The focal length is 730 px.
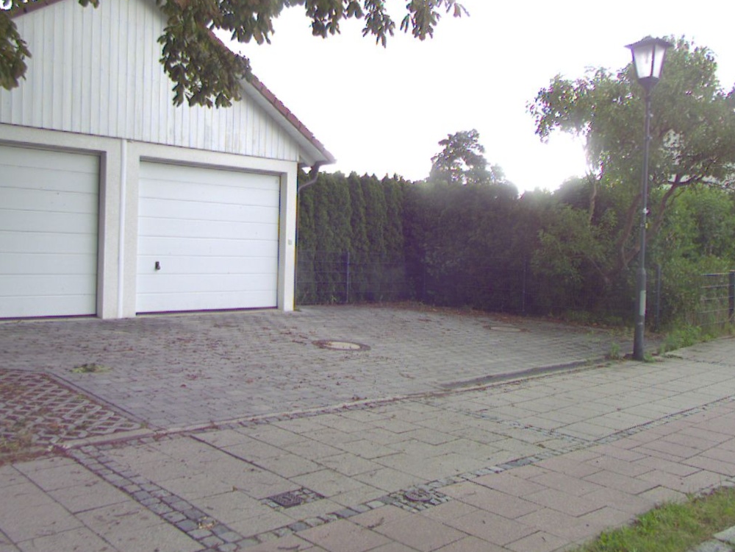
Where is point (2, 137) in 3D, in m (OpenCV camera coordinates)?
(-4.64, -1.70, 8.78)

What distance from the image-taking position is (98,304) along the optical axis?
32.7 ft

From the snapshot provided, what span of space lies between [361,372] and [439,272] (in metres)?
8.78

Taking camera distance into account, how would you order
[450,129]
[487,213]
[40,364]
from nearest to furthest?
[40,364] < [487,213] < [450,129]

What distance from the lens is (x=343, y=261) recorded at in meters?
15.3

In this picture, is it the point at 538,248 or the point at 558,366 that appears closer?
the point at 558,366

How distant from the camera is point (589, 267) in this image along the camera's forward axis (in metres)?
15.0

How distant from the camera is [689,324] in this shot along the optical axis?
1212cm

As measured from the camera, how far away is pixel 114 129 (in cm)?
989

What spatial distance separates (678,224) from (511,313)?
3.58 meters

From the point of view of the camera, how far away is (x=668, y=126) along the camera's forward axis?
1305 cm

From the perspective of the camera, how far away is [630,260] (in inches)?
566

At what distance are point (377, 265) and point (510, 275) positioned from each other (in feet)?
9.15

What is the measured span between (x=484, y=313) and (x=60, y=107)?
8.60m

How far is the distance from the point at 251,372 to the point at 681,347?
7174 millimetres

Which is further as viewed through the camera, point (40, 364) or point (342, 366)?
point (342, 366)

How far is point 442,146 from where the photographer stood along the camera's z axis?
5605 centimetres

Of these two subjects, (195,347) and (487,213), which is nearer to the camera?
(195,347)

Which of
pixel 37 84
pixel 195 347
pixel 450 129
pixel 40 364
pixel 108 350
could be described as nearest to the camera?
pixel 40 364

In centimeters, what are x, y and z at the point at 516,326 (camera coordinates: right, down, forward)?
(249, 82, 1281)

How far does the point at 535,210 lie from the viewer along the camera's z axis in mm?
15148

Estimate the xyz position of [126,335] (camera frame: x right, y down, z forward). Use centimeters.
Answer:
(-295, 70, 870)

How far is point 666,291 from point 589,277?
1545mm
